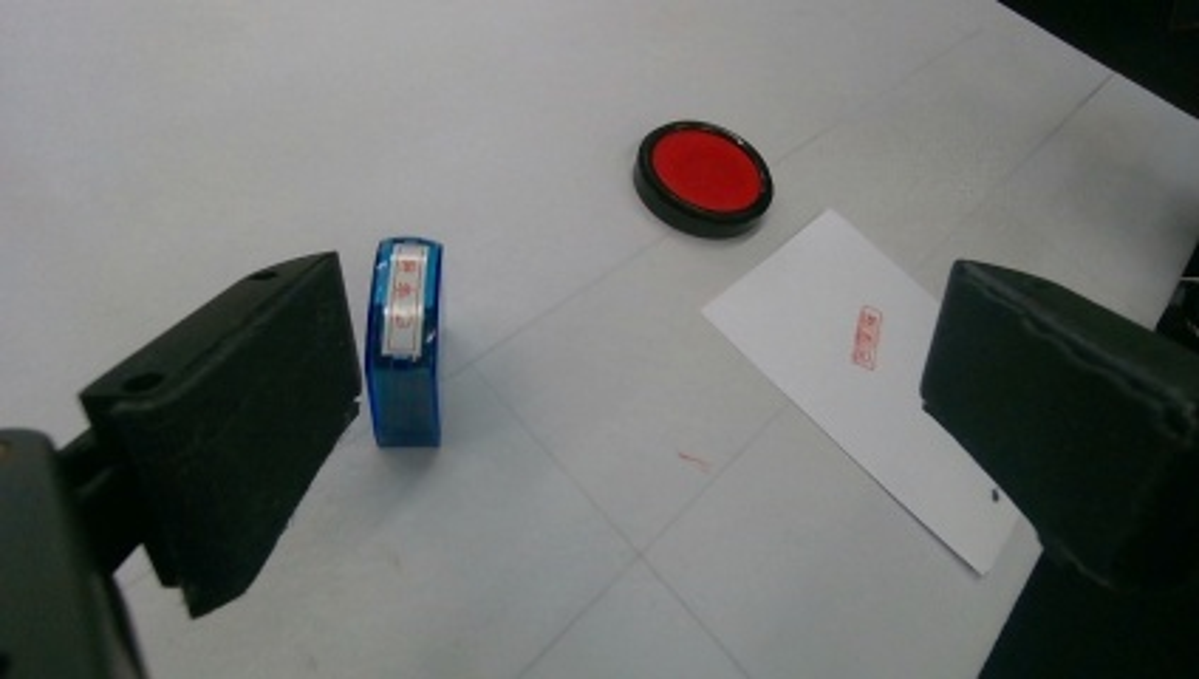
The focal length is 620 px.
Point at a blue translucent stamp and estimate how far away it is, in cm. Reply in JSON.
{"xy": [405, 284], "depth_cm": 17.9}
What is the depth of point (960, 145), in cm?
37.9
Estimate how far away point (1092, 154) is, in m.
0.410
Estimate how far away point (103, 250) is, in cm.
22.2
